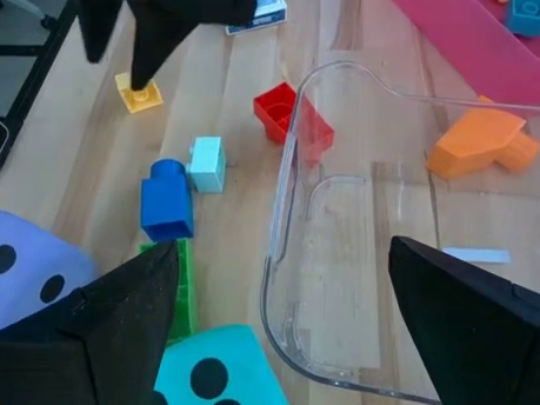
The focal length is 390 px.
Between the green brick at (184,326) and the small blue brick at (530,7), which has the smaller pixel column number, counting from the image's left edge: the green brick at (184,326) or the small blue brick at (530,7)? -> the green brick
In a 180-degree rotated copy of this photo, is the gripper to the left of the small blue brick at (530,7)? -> no
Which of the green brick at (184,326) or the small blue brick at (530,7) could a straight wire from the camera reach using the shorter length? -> the green brick
